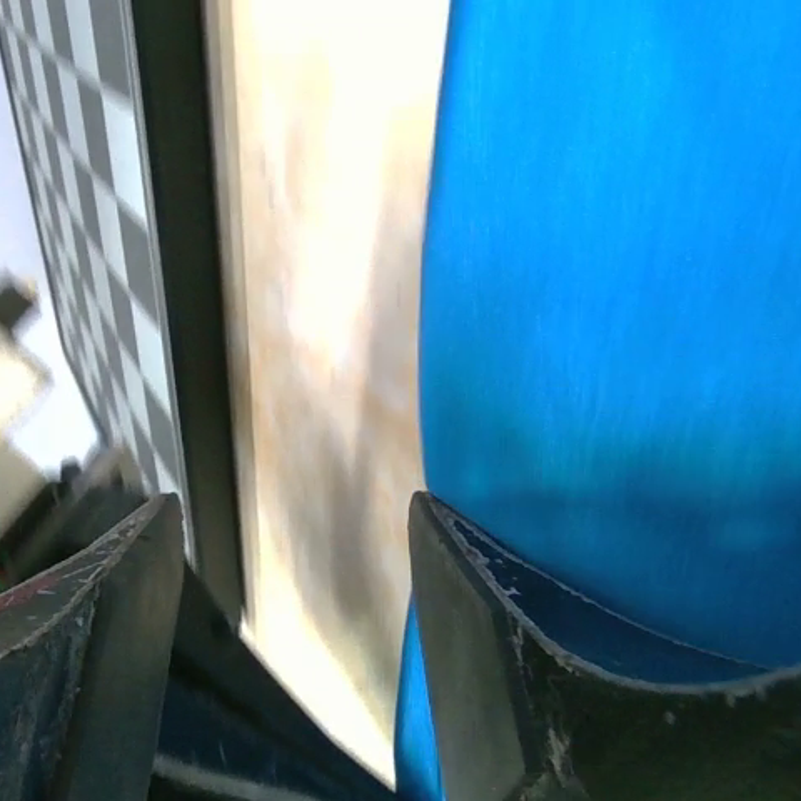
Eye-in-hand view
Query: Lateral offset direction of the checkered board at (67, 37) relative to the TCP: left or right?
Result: The checkered board at (67, 37)? left.
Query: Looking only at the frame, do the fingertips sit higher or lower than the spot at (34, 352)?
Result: The fingertips are lower in the frame.
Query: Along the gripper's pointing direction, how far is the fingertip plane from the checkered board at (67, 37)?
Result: 180 mm in the pointing direction.
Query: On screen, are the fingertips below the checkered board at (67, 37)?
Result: Yes.
